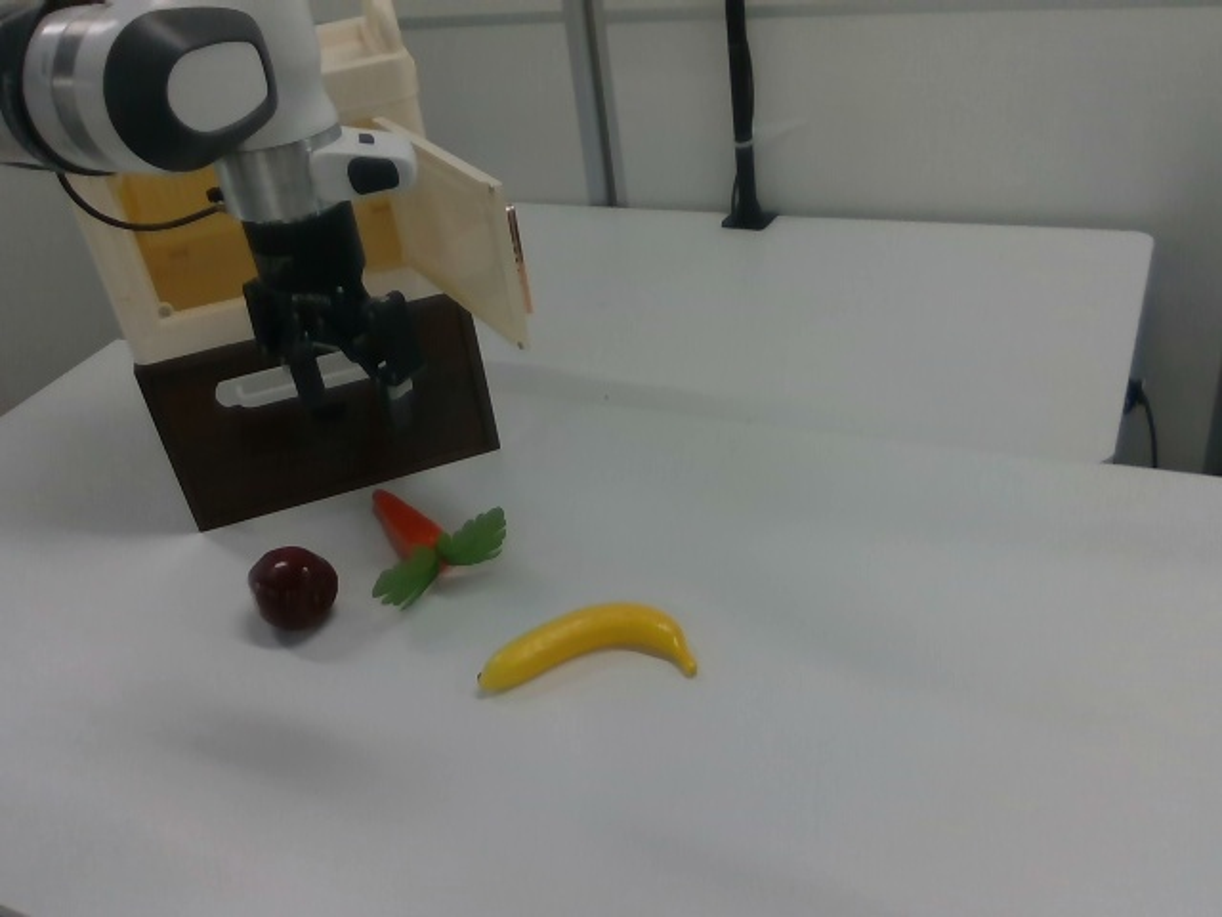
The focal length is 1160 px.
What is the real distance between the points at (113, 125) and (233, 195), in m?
0.124
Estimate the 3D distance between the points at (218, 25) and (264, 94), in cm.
4.5
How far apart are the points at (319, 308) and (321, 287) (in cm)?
3.4
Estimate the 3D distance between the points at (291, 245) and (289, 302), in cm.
7.6
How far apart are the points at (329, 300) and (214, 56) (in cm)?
19.9
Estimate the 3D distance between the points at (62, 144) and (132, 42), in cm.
8.5
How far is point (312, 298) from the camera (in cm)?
82.5
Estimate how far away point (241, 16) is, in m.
0.685
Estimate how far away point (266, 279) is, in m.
0.800
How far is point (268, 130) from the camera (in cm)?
72.9
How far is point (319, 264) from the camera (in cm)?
78.6
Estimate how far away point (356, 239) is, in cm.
80.7
